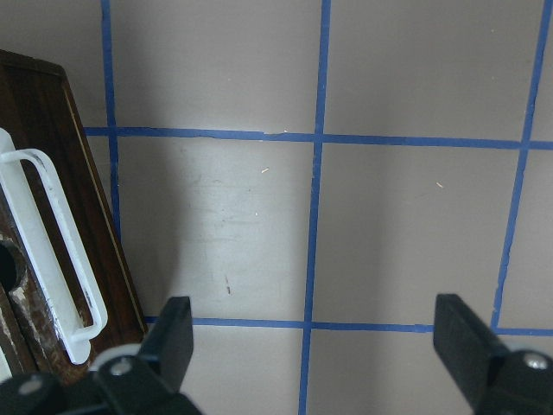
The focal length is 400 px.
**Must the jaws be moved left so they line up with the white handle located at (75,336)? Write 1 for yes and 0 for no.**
1

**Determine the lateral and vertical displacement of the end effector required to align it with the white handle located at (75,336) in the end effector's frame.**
7.4 in left / 4.1 in down

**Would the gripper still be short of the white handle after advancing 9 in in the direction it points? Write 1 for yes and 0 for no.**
0

